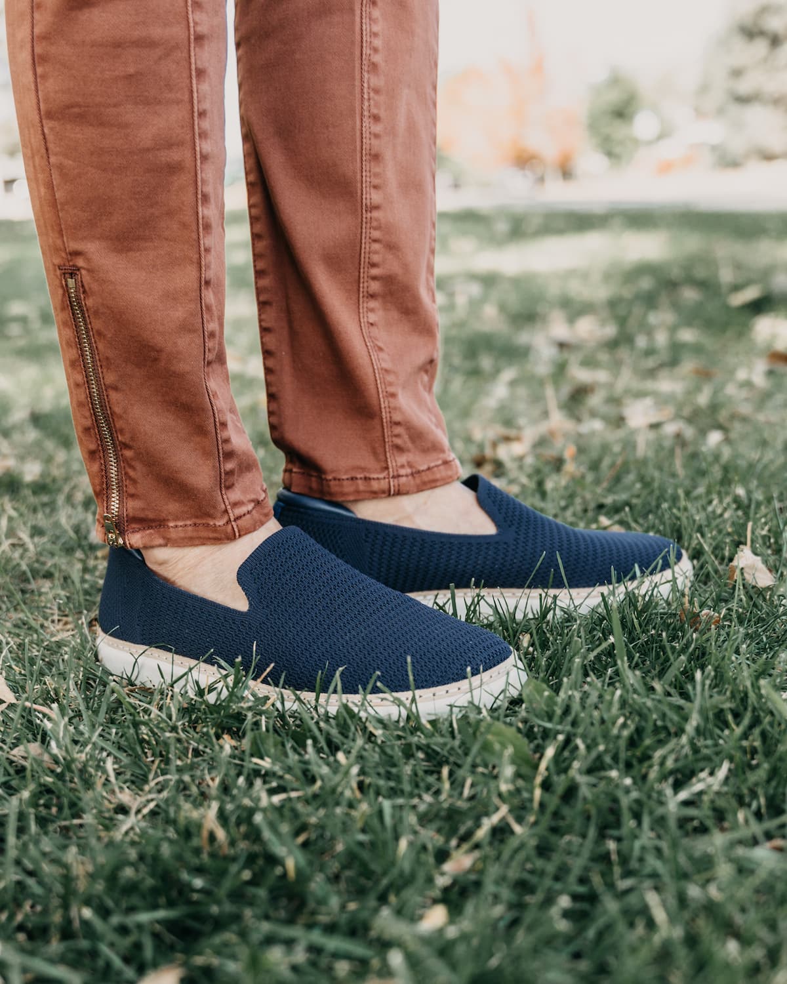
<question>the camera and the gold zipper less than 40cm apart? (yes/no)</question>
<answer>no</answer>
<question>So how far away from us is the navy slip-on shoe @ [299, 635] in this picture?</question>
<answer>82.3cm</answer>
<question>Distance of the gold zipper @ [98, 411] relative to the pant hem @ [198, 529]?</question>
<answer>9.3cm</answer>
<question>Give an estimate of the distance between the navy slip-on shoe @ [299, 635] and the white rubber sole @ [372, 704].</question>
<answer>6.3cm</answer>
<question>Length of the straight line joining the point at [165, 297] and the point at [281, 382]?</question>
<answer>15.1cm</answer>
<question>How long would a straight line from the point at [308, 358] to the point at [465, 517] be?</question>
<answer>15.2cm</answer>
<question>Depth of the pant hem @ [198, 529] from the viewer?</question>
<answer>83.8cm</answer>
